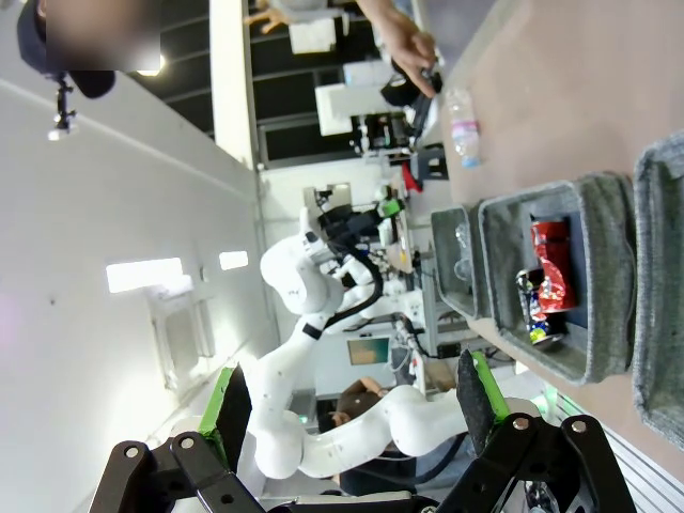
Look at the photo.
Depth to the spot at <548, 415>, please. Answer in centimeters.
80.0
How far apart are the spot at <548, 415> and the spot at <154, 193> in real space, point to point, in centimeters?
300.9
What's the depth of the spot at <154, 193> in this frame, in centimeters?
286.2
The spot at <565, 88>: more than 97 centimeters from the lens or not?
no
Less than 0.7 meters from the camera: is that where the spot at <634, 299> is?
yes
